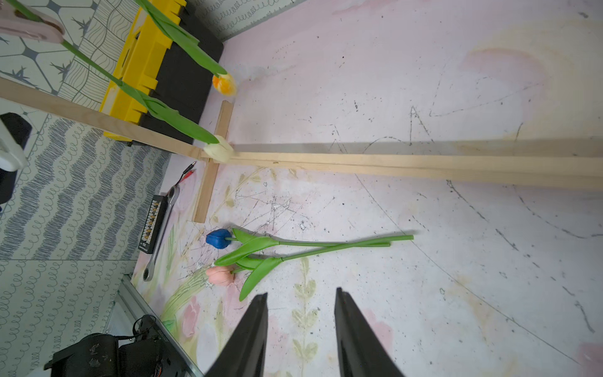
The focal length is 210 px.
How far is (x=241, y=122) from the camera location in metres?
0.480

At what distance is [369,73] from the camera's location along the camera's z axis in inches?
12.56

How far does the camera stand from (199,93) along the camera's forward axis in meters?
0.580

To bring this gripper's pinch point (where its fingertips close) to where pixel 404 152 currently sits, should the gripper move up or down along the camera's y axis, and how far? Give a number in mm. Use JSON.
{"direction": "up", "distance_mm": 88}

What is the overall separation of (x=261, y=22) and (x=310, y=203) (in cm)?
50.7

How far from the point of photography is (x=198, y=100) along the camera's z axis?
581 mm

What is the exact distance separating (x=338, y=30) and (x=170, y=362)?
65.4 centimetres

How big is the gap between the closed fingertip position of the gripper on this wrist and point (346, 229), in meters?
0.194

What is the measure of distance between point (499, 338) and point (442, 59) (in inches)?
11.08

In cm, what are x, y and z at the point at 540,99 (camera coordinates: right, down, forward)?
(23.4, -7.6, 20.3)

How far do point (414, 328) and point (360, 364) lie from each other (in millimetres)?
202

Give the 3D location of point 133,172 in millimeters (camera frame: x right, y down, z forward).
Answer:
(-487, -34, 623)

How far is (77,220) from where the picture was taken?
538 millimetres

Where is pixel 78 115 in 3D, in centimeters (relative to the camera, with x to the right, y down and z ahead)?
(-30.1, -8.7, 28.7)

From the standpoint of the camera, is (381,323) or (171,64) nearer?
(381,323)

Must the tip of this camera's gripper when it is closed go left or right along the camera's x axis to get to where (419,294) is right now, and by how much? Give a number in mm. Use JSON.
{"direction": "right", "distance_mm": 125}

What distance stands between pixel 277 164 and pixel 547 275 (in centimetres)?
32.1

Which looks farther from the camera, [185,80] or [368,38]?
[185,80]

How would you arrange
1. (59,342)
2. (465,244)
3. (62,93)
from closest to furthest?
(465,244), (62,93), (59,342)

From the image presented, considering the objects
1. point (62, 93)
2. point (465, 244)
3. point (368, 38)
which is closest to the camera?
point (465, 244)

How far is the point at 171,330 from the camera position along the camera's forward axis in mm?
435

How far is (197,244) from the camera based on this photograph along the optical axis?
0.461 m

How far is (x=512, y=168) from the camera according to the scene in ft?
0.555

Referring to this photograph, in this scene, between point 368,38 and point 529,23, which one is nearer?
point 529,23

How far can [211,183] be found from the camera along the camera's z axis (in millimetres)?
475

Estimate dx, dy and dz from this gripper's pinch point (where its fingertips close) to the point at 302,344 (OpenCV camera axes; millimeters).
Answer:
(5, 144, 179)

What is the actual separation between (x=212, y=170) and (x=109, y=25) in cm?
47.6
